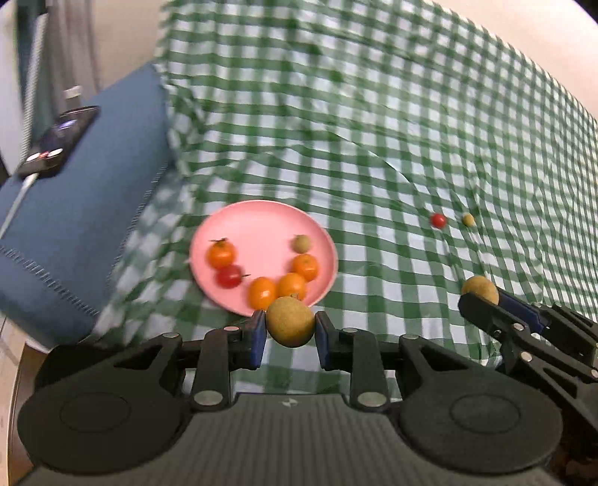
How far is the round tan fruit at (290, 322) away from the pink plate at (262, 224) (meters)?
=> ~0.302 m.
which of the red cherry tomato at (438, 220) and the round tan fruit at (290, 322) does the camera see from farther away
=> The red cherry tomato.
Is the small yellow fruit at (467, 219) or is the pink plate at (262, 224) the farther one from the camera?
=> The small yellow fruit.
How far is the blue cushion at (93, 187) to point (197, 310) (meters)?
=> ~0.198 m.
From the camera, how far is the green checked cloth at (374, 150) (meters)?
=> ~0.590 m.
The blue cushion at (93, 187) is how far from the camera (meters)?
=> ~0.259 m.
